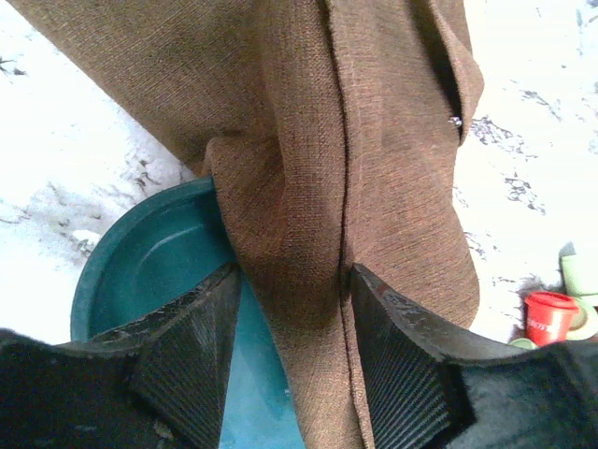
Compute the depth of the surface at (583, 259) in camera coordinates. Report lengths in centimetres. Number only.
31.3
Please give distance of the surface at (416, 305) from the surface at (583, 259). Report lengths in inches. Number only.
12.0
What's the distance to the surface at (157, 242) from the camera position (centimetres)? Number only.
18.1
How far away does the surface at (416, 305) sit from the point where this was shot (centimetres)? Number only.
9.9
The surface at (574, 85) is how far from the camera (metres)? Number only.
0.356
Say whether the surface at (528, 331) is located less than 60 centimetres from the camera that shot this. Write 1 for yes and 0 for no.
1
